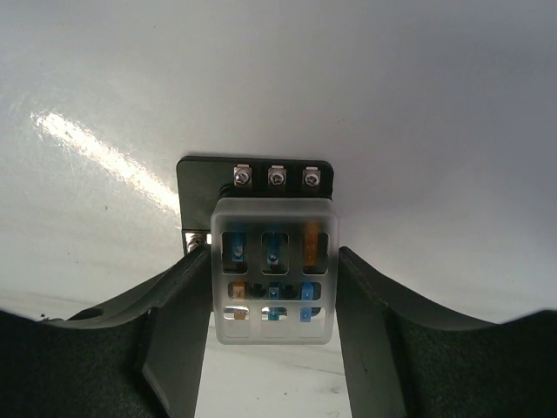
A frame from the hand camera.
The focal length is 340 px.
Q1. What margin of depth does the point at (392, 191) have over the point at (334, 54) (centimetres)? Tell me briefly.
A1. Depth difference is 2.4 cm.

Q2. What margin of depth does the point at (456, 192) have over the point at (427, 324) (centimetres)? Tell me briefly.
A2. Depth difference is 9.9 cm.

Q3. What margin of depth does the point at (204, 105) have over the point at (385, 304) (centimetres)? Tell me briefly.
A3. Depth difference is 6.5 cm.

Q4. Distance of the point at (130, 332) from the lens (centimetres)? Tell me briefly.
A4. Roughly 6.3 cm from the viewpoint.

Q5. Any idea how far the point at (427, 324) is from the point at (385, 304) (centimetres)? Tell me briefly.
A5. Approximately 1.9 cm.

